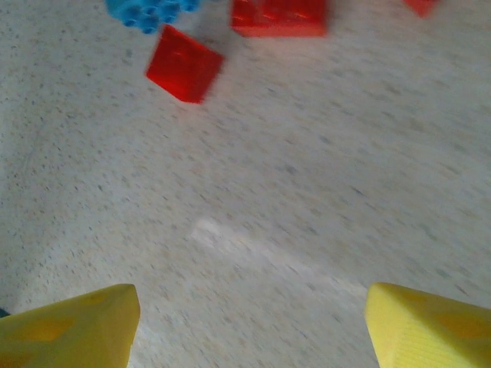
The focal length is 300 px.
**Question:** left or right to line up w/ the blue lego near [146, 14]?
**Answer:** left

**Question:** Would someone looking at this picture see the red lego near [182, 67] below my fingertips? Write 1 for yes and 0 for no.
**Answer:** 0

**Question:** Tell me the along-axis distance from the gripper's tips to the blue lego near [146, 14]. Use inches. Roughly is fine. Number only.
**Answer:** 5

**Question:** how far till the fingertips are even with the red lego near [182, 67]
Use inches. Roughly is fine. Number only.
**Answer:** 4

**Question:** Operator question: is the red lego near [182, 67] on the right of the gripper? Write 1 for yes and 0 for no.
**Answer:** 0

